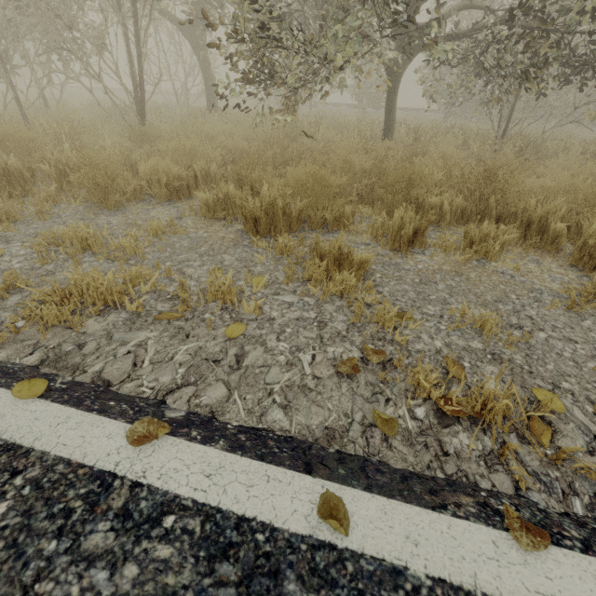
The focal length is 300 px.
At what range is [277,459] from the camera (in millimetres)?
1017

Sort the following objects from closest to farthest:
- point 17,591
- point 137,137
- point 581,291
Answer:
point 17,591 < point 581,291 < point 137,137

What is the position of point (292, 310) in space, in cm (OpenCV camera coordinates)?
(-3, 8, 195)

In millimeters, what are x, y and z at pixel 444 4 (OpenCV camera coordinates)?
(1846, -3697, 3750)

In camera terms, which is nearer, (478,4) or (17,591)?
(17,591)

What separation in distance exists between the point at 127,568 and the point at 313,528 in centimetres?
48

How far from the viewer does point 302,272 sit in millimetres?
2367

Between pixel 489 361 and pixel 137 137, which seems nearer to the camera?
pixel 489 361

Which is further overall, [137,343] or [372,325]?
[372,325]

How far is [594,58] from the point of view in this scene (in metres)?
4.82

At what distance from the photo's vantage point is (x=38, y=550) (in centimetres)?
76

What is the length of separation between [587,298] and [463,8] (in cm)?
766

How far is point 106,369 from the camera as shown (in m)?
1.41

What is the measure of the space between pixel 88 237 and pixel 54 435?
1952 millimetres

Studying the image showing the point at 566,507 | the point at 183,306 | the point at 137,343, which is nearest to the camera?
the point at 566,507

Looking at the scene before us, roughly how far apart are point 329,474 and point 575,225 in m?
4.01

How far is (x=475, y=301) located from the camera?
2.15 m

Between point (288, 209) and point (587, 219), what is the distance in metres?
3.27

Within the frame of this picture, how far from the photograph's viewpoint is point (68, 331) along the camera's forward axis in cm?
163

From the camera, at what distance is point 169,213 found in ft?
10.8

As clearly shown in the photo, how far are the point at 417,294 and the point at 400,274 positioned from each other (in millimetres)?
301

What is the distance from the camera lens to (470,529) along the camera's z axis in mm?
865

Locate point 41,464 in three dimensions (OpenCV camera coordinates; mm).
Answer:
(-806, 522, 936)
